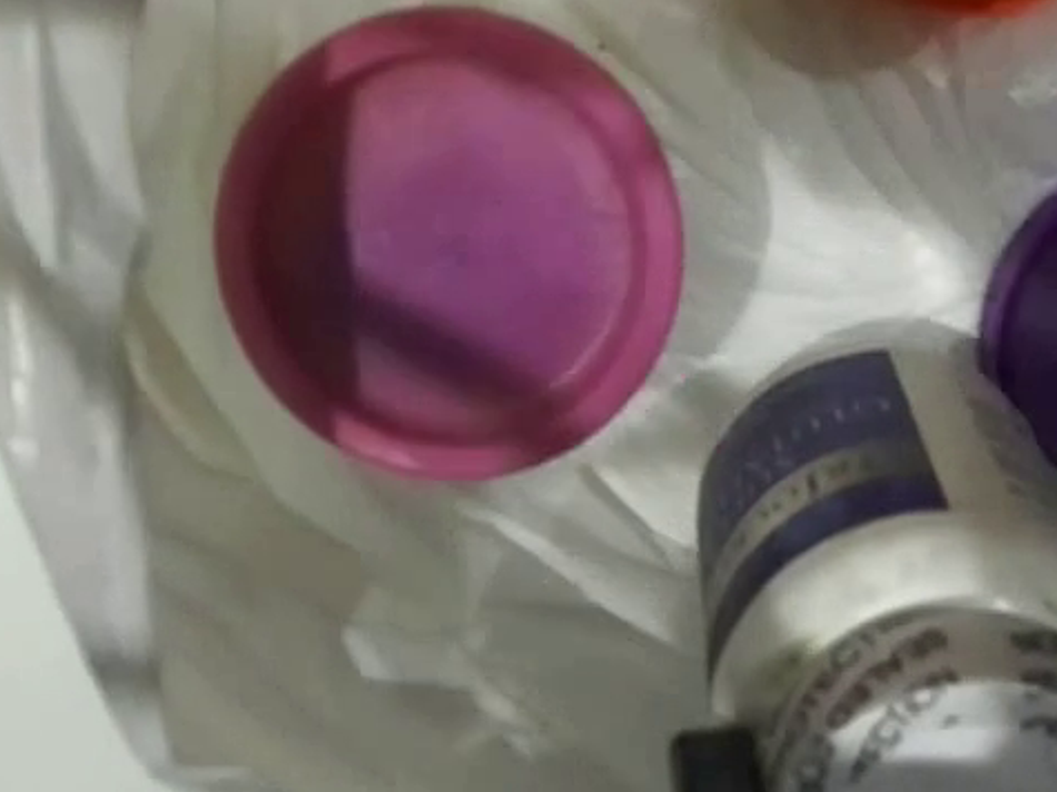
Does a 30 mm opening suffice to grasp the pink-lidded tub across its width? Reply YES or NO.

NO.

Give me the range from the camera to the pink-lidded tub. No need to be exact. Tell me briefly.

About 178 mm from the camera.

